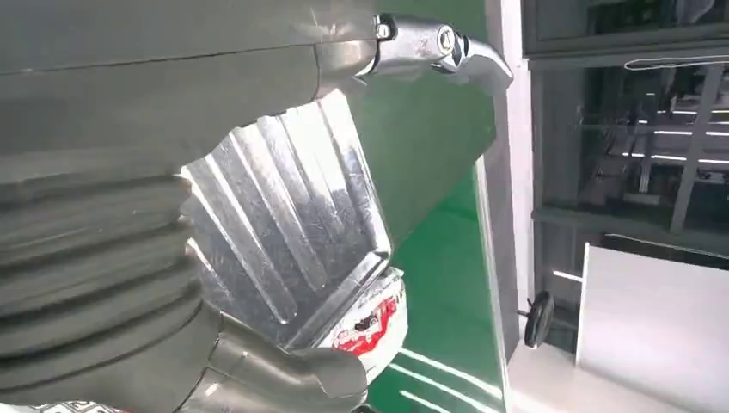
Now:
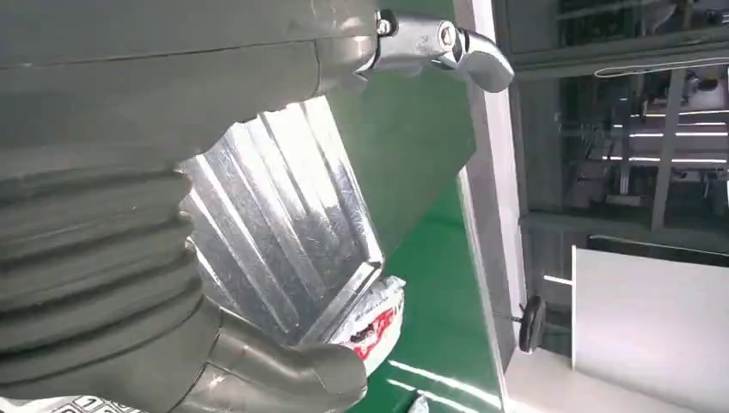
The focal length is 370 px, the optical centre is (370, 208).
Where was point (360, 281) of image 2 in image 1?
[365, 272]
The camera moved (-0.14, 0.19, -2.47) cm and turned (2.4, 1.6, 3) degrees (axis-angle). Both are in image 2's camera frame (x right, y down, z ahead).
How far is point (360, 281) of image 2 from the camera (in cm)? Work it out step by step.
Match in image 1: (365, 272)
Lens distortion: small
Without the rotation = (365, 272) rotated by (-2.4, -1.6, -3) degrees = (358, 289)
Disparity in y = 289 − 281 = 8 px, too small to triangulate
Depth by eye ≈ 38.1 cm
